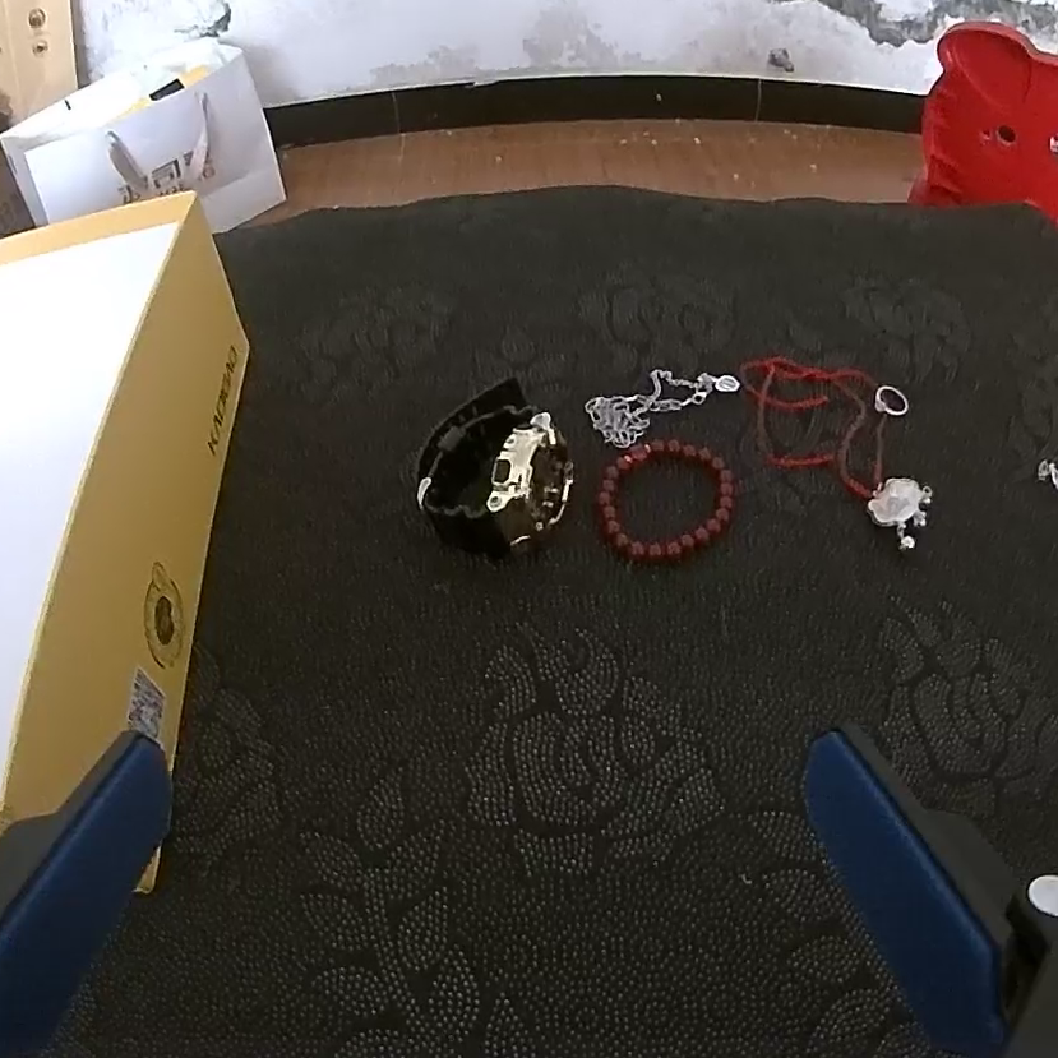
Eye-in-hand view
### Which way should I push the silver pendant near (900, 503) to get it closer to the black-strapped watch: right or left, from the camera's view?
Left

### Placing cropped thumbnails of the silver pendant and the black-strapped watch side by side in their original left-to-right order, which would be at the left end, the silver pendant or the black-strapped watch?
The black-strapped watch

